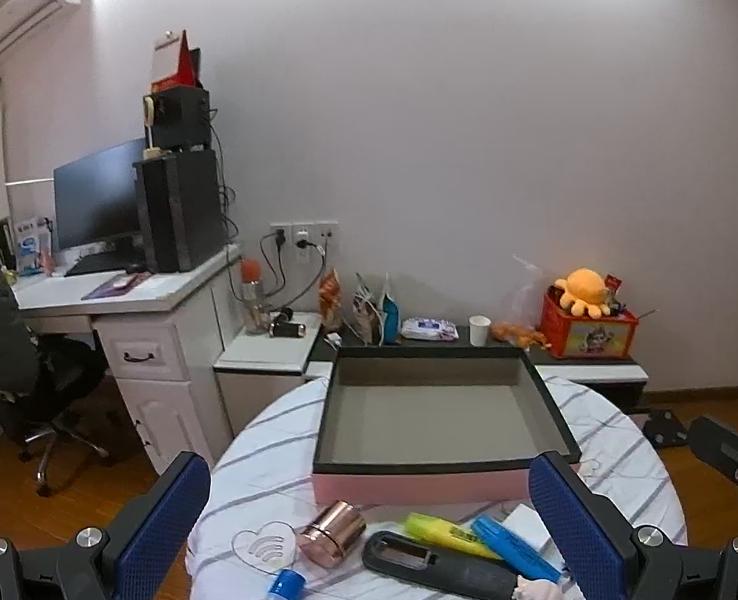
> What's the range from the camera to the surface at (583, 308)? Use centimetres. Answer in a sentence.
The camera sees the surface at (583, 308) at a depth of 114.5 centimetres.
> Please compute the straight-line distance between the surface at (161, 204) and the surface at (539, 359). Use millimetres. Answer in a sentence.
The distance separating the surface at (161, 204) and the surface at (539, 359) is roughly 1298 millimetres.
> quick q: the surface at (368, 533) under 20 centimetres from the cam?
No
